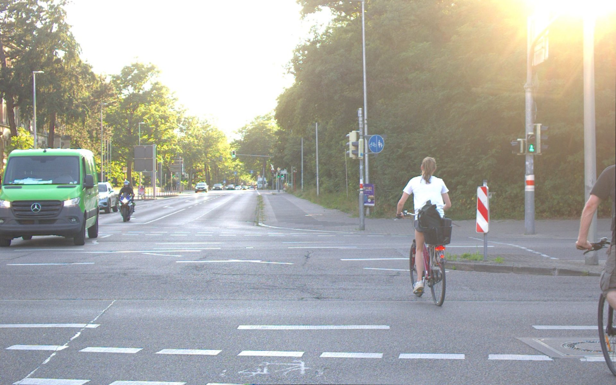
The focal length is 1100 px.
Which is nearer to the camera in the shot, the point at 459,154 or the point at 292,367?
the point at 292,367

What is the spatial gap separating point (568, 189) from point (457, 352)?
29120 mm

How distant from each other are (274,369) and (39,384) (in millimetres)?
1863

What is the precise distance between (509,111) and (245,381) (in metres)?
31.9

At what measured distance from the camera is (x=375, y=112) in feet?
143

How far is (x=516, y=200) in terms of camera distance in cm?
3865

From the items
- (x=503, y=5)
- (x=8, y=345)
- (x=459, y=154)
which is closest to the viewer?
(x=8, y=345)

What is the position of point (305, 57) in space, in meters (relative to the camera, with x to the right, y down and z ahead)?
(-0.03, -5.59, 47.36)

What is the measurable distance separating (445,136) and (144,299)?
91.3ft

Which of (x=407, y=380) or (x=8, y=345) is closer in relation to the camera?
(x=407, y=380)

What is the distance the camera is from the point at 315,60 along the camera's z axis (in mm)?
47272

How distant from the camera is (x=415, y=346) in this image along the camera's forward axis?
10.1m

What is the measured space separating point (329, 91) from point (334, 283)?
103 ft

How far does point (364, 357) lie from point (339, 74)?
1453 inches

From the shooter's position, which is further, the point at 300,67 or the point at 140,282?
the point at 300,67

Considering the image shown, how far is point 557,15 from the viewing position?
30.2 meters

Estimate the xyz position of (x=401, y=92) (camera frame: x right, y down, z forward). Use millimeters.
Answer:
(4387, -4382, 50567)

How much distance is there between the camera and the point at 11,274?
17.6m

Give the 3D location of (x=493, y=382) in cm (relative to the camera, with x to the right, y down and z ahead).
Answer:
(142, 145, 830)

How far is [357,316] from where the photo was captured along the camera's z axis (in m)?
12.3

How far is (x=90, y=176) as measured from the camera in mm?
26225

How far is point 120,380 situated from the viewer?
334 inches

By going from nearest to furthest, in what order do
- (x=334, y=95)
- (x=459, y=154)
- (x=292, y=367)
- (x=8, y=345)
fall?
(x=292, y=367) → (x=8, y=345) → (x=459, y=154) → (x=334, y=95)
